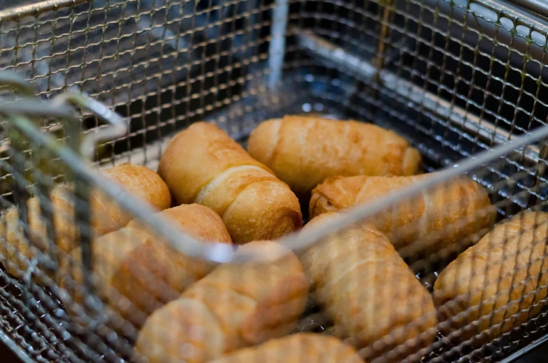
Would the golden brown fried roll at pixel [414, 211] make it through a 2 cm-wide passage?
No.
